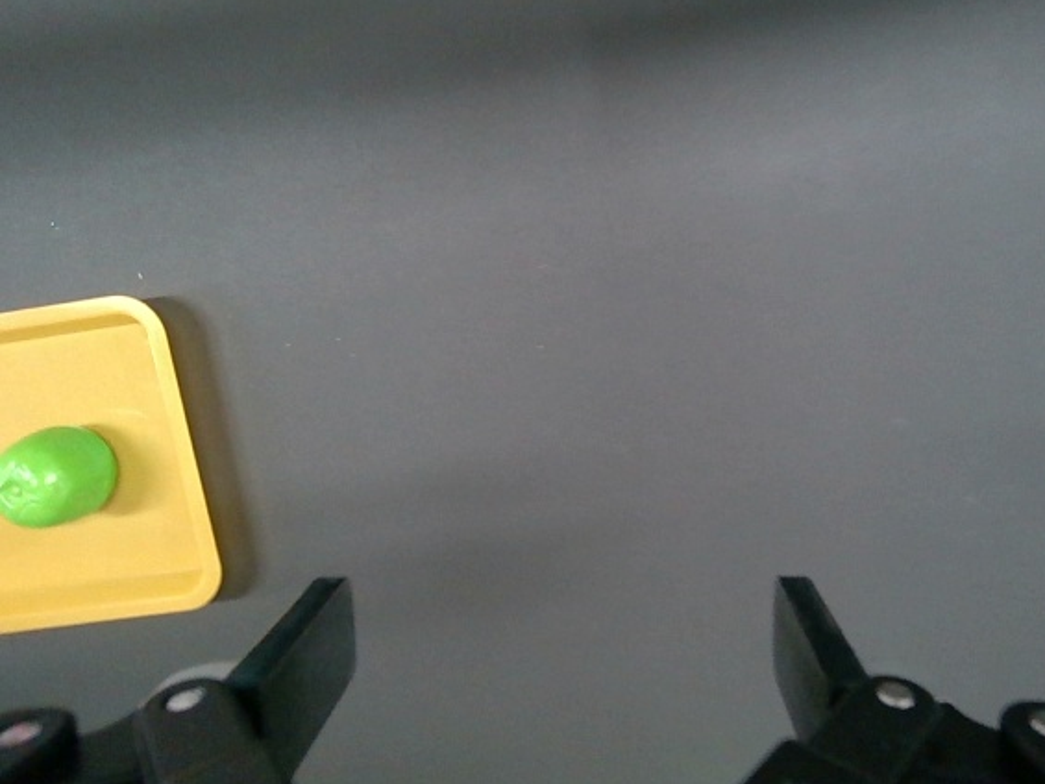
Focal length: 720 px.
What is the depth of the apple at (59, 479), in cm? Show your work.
True size ≈ 7.6 cm
Edge pixels: (59, 426), (59, 524)
Apparent size = 524 − 426 = 98 px
Depth = focal length × true size / apparent size = 720 × 7.6 / 98 = 55.8 cm
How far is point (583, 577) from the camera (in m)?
0.587
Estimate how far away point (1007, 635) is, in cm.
57.6
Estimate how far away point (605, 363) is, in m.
0.560
